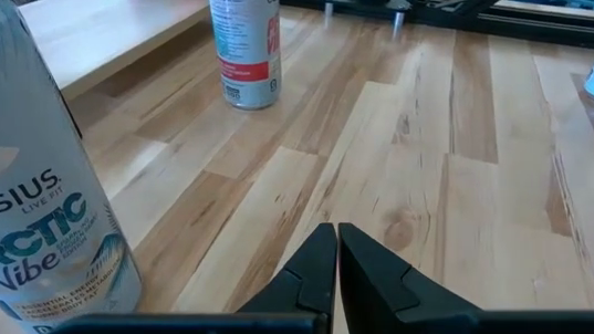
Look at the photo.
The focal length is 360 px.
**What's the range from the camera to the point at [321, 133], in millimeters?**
319 millimeters from the camera.

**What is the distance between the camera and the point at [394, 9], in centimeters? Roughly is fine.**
52 centimeters, roughly.

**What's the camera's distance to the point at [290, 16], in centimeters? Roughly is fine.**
Somewhere near 55 centimeters.

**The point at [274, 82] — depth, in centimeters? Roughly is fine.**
34 centimeters, roughly.

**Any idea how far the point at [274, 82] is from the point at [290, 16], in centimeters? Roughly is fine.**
Somewhere around 26 centimeters.

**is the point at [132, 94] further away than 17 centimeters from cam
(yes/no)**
yes

